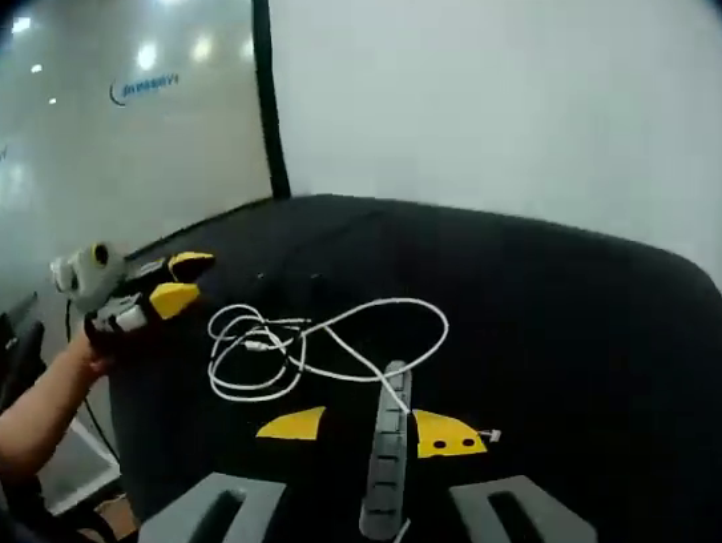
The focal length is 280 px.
straight-line distance the spot at (144, 367) to the black table at (588, 309) (cm) = 46.9
closer one (the spot at (261, 445), the spot at (423, 201)) = spot at (261, 445)
camera range to the spot at (342, 164) (cm) = 69.4
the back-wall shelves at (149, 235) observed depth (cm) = Not in the image
